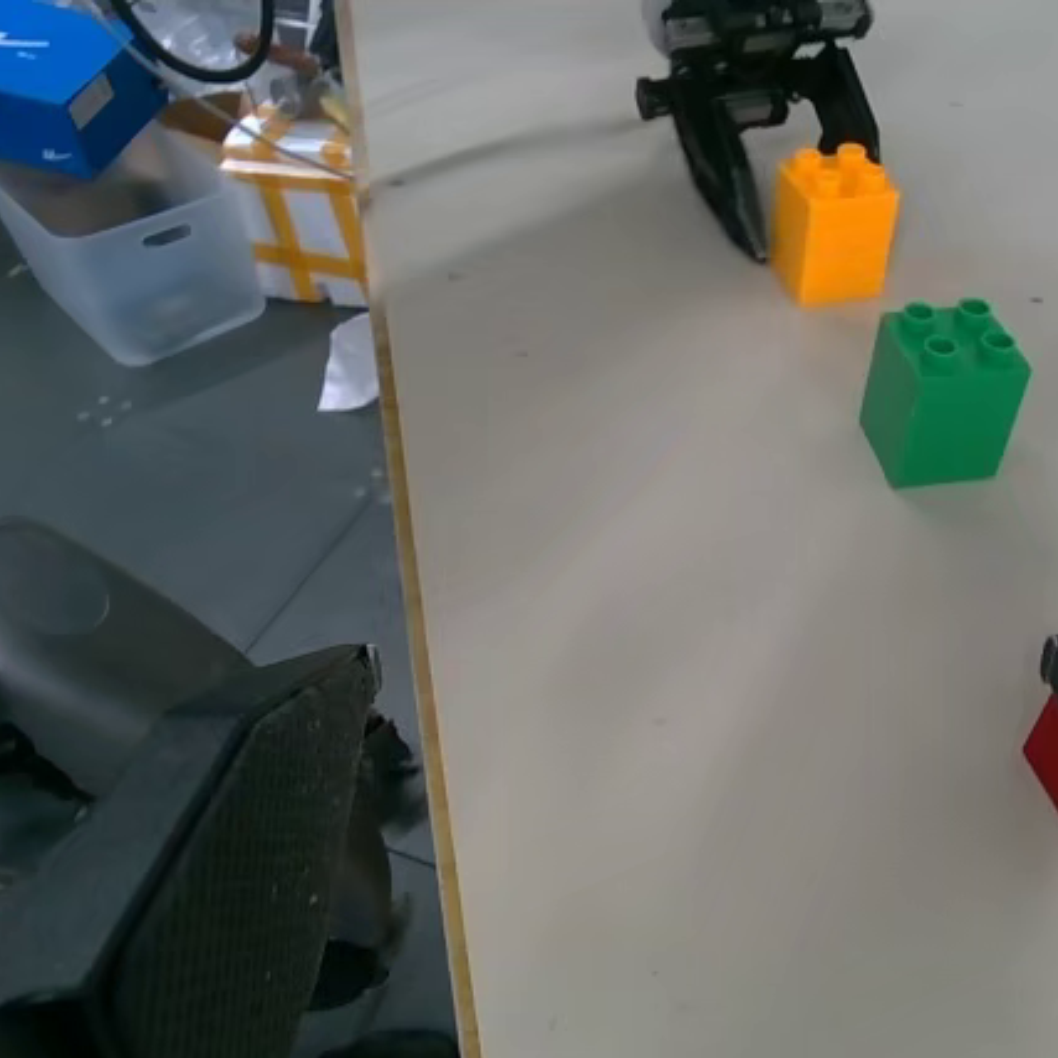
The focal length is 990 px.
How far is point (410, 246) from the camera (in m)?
0.347
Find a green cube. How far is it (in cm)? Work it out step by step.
Position in the image: (947, 377)
Endpoints: (938, 311), (952, 479)
Span in pixels = √((952 - 938)² + (479 - 311)²) = 169 px
True span ≈ 4.5 cm
Distance = focal length × true span / span in pixels = 990 × 4.5 / 169 = 26.4 cm
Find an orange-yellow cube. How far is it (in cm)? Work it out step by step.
Position in the image: (838, 204)
Endpoints: (835, 154), (835, 301)
Span in pixels = 301 - 154 = 147 px
True span ≈ 4.6 cm
Distance = focal length × true span / span in pixels = 990 × 4.6 / 147 = 31.0 cm
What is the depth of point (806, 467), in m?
0.274
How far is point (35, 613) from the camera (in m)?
0.378
